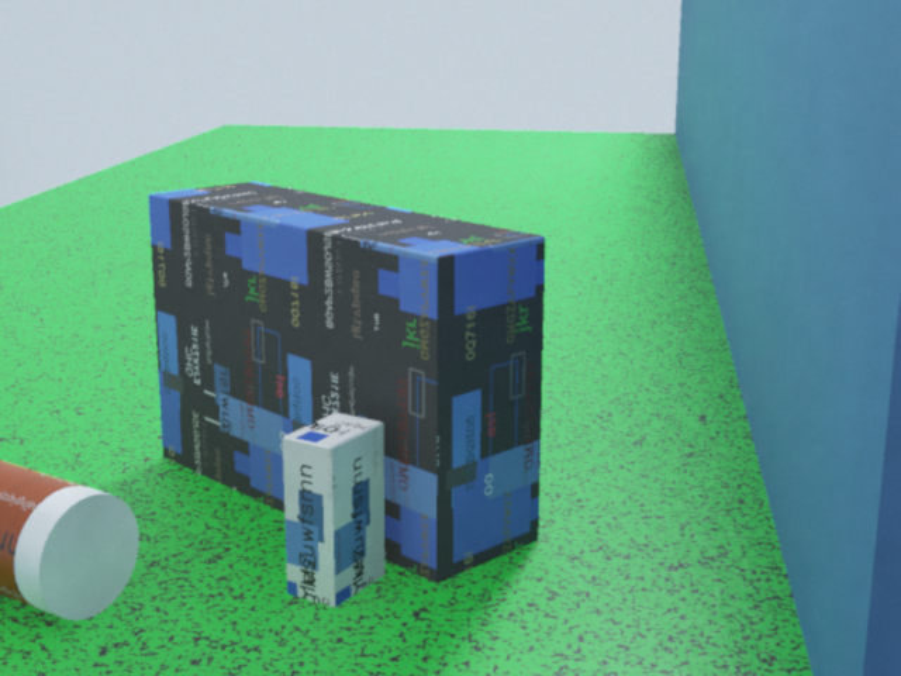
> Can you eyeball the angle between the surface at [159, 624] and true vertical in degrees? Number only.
90
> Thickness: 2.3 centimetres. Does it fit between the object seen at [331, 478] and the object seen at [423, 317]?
no
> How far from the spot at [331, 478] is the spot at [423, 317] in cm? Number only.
7.8
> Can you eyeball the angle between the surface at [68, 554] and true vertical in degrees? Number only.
0
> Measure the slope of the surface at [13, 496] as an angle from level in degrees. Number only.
27
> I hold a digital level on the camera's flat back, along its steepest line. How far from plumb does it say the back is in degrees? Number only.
15
